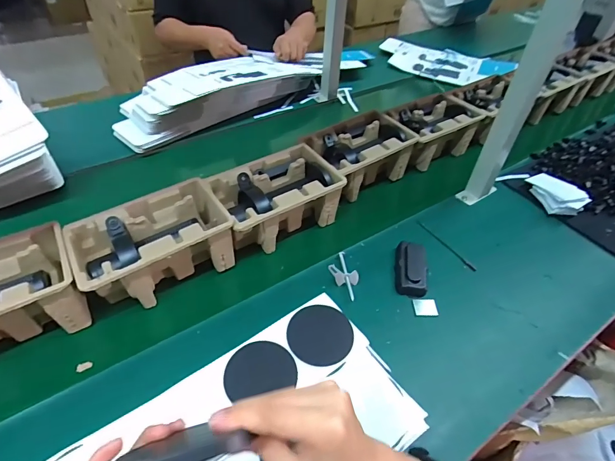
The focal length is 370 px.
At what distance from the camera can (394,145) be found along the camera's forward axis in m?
0.751

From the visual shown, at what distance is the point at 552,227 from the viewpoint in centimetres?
75.9

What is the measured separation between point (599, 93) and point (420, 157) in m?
0.885

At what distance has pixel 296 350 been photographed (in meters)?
0.511

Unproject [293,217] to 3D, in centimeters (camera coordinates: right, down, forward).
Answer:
(-2.7, -2.4, 69.1)

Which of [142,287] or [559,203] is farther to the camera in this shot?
[559,203]

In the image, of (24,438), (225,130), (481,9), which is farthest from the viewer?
(481,9)

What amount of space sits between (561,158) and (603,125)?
1.165 ft

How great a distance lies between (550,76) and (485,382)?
1.007m

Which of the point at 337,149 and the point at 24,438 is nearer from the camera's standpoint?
the point at 24,438

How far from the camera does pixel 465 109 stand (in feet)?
2.954

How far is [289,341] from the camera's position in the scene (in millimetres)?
516

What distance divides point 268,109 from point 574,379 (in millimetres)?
1035

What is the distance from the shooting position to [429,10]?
1728 millimetres

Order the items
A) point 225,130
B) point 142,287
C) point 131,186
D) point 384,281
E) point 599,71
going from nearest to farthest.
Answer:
point 142,287, point 384,281, point 131,186, point 225,130, point 599,71

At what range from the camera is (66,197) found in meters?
0.816

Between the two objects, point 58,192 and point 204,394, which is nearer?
point 204,394

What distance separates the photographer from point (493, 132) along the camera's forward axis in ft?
2.380

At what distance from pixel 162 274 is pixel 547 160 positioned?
35.84 inches

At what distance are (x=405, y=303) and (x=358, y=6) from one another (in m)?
2.004

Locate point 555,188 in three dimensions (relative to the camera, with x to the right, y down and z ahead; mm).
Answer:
(532, -91, 786)

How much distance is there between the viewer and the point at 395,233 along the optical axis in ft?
2.310

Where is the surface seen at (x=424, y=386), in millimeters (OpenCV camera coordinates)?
(164, 218, 512)
